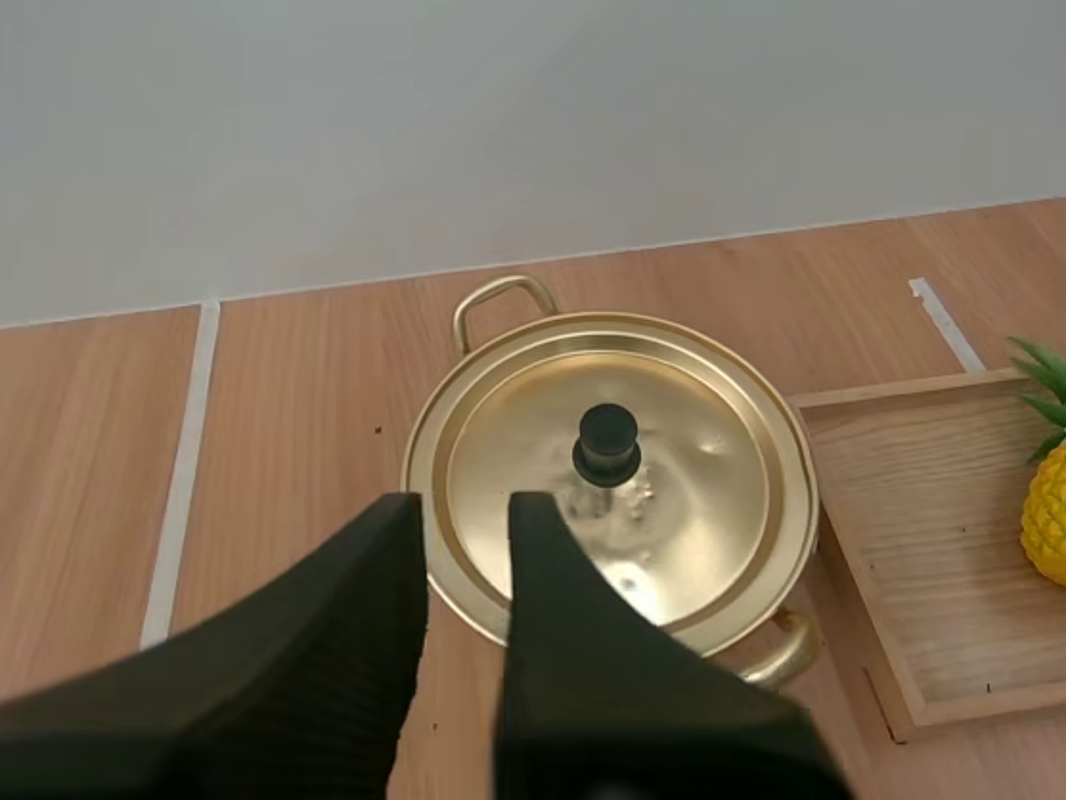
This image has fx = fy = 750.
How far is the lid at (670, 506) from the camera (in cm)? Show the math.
Physical size ≈ 16.8 cm
Endpoints: (412, 434), (812, 547)
Size in the image = sqrt((812 - 412)^2 + (547 - 434)^2) = 416 px
Depth = focal length * physical size / size in the image = 750 * 16.8 / 416 = 30.3 cm
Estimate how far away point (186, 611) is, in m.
0.35
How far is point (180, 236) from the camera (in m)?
0.44
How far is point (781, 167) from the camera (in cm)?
46.8
